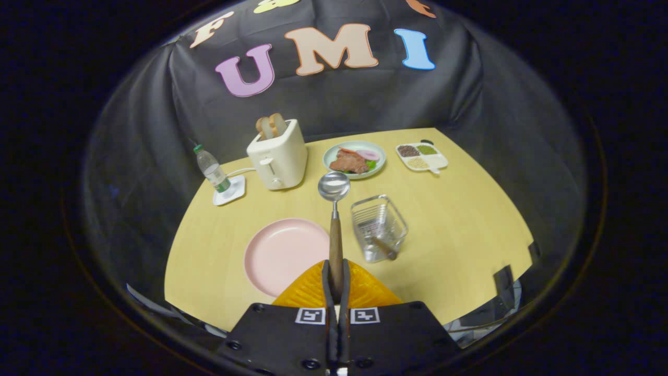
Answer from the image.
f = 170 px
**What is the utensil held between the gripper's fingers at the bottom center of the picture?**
It is a metal spoon with a wooden-looking handle.

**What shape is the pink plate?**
The pink plate is round.

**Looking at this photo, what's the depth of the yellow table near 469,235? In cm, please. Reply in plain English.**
Looks like 30.4 centimeters.

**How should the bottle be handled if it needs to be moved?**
Grip it gently around its body and keep it upright so it doesn't tip or spill.

